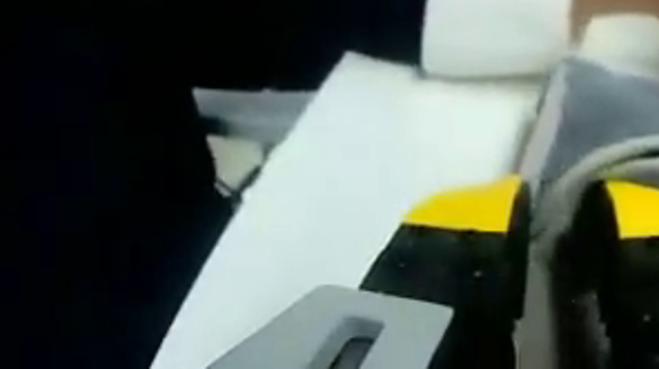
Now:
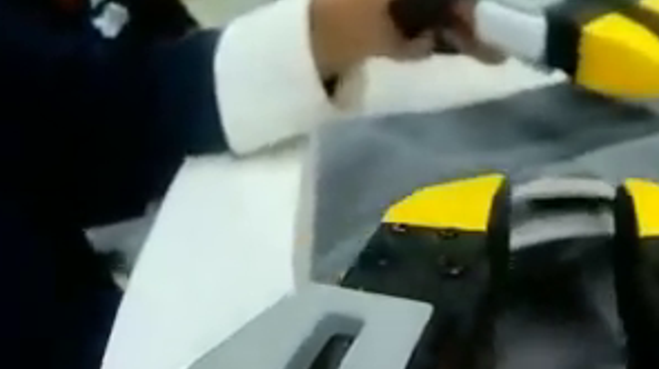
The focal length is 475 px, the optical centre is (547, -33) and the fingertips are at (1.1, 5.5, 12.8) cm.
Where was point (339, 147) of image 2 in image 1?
[589, 98]
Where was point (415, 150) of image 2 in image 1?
out of view
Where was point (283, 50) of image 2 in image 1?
out of view
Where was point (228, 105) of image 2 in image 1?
[438, 20]
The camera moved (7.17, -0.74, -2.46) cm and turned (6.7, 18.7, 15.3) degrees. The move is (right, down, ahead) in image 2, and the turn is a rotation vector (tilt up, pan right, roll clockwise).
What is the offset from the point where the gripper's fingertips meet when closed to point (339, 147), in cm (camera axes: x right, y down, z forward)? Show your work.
In image 1: (589, 98)
Lens distortion: too large to triangulate
Depth by eye ≈ 18.5 cm
Right of the camera ≈ -9.2 cm
Down from the camera ≈ 8.0 cm
Offset = (right, down, depth) - fingertips = (-9.2, 8.0, 18.5) - (1.1, 5.5, 12.8) = (-10.3, 2.5, 5.7) cm
Is that point where the fingertips would close? no
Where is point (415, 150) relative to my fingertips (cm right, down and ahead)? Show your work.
In image 1: out of view, so can't triangulate
Depth by eye ≈ 19.1 cm
Right of the camera ≈ -5.8 cm
Down from the camera ≈ 8.0 cm
Offset = (right, down, depth) - fingertips = (-5.8, 8.0, 19.1) - (1.1, 5.5, 12.8) = (-6.9, 2.5, 6.3) cm
Is that point where the fingertips would close? no
